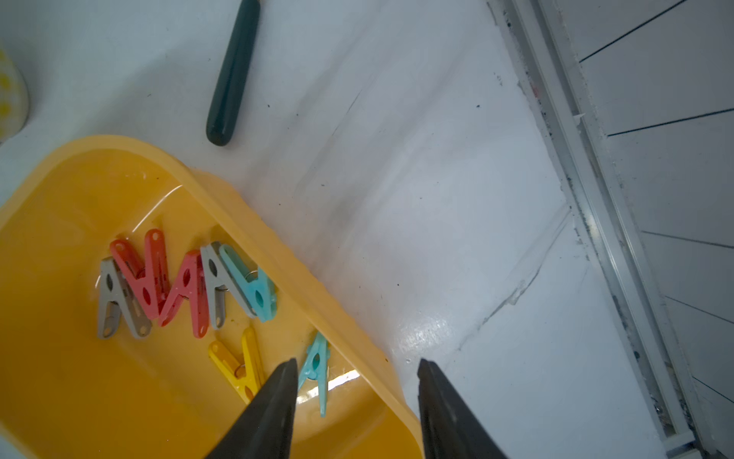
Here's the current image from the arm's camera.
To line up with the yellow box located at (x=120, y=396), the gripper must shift left.
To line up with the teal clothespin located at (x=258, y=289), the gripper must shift left.
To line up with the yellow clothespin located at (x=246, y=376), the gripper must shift left.
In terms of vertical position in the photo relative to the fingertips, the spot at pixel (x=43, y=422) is further down.
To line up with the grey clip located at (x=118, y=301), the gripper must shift left.
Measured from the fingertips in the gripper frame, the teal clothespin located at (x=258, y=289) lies 6.8 cm to the left, 2.2 cm down and 7.4 cm forward.
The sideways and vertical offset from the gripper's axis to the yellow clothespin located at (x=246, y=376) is 8.1 cm to the left and 7.9 cm down.
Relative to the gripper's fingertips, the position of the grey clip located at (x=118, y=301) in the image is higher.
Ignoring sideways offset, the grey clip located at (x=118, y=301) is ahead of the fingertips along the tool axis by 7.2 cm.
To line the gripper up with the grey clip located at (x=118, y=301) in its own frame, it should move 16.5 cm to the left and 3.2 cm down.
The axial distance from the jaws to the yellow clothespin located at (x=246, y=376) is 5.6 cm.
